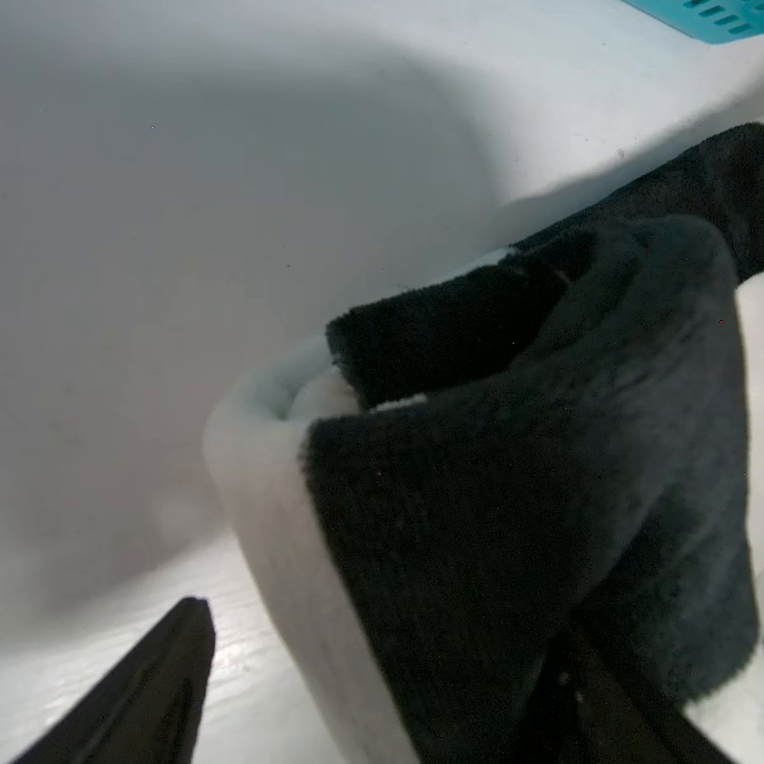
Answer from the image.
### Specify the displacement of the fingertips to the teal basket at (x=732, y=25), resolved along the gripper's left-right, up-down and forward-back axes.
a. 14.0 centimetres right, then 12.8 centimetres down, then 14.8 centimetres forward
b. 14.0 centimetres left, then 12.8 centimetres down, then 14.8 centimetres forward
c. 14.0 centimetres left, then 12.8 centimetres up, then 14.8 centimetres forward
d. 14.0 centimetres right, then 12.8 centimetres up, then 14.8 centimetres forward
d.

